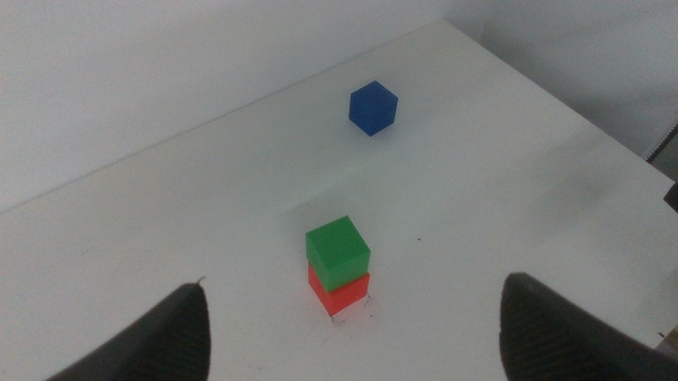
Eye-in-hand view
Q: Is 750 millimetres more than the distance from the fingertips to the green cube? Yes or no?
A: Yes
